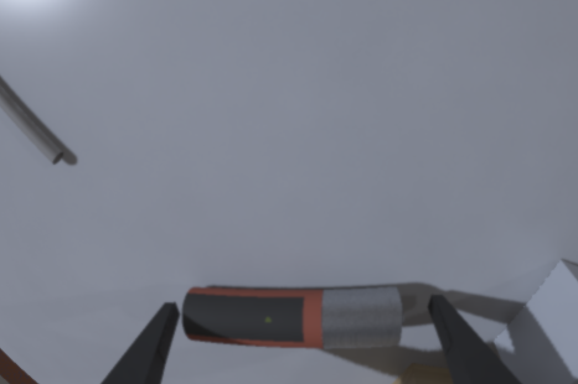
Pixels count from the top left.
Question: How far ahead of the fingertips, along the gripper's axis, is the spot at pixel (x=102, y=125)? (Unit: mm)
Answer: About 20 millimetres.

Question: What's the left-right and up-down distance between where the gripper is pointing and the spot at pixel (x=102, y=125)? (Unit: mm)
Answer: Left: 60 millimetres, up: 53 millimetres.

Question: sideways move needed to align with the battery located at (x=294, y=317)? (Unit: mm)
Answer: Left: 3 millimetres.

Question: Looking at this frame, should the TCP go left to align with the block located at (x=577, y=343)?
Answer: No.

